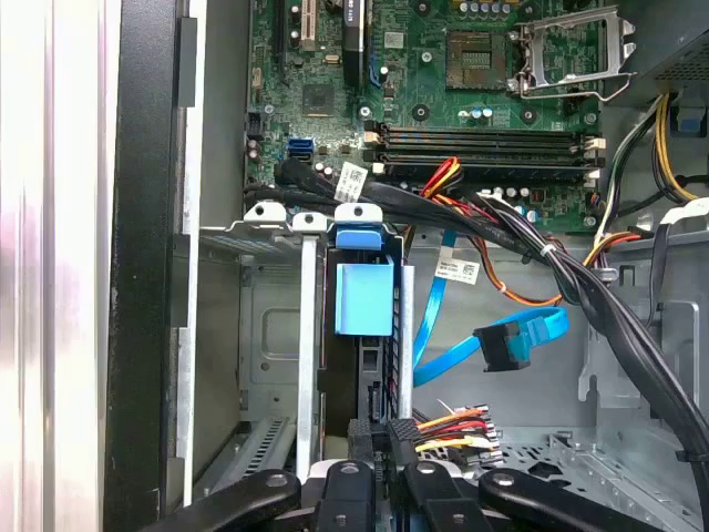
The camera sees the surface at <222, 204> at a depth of 246 mm.
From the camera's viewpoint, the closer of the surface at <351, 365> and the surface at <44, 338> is the surface at <351, 365>.
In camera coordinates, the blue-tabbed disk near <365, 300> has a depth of 163 mm.
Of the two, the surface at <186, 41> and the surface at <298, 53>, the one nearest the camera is the surface at <186, 41>.
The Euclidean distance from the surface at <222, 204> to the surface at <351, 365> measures 129 mm.
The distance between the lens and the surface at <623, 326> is 207 mm.
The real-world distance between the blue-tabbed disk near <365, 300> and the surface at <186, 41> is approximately 111 mm.
